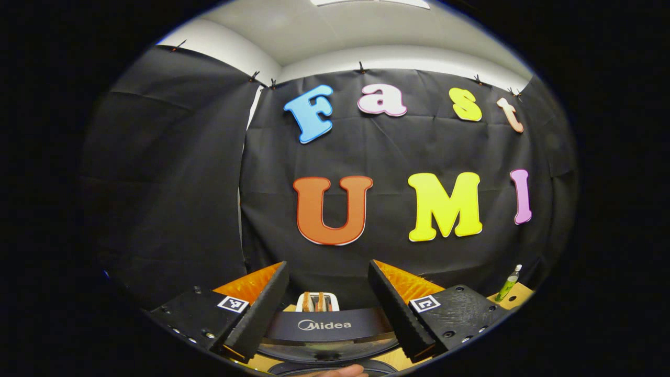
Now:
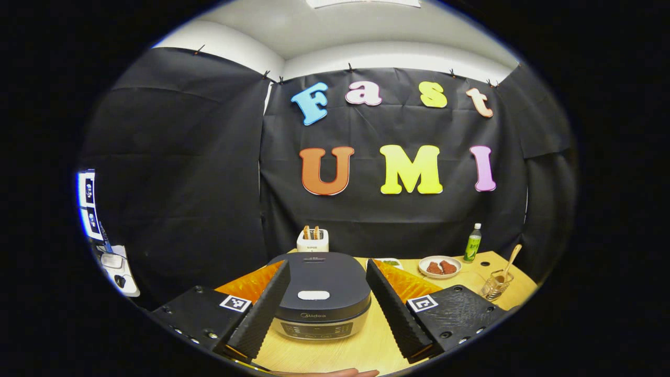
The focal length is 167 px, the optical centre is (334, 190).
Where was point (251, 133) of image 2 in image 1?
[230, 153]
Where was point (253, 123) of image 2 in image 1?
[233, 139]
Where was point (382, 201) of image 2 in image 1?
[409, 250]
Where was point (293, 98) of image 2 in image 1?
[286, 106]
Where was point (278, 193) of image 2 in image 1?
[265, 238]
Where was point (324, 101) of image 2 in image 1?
[328, 110]
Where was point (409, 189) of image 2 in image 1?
[445, 233]
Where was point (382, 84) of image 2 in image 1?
[404, 89]
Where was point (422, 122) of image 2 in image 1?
[458, 140]
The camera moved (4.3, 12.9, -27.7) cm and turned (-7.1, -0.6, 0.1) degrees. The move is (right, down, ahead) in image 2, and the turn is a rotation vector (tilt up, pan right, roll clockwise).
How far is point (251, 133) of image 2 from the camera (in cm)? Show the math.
In image 1: (230, 153)
Lens distortion: too large to triangulate
Depth by eye: about 90.9 cm
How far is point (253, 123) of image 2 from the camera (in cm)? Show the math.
In image 1: (233, 139)
Lens distortion: too large to triangulate
Depth by eye: about 91.5 cm
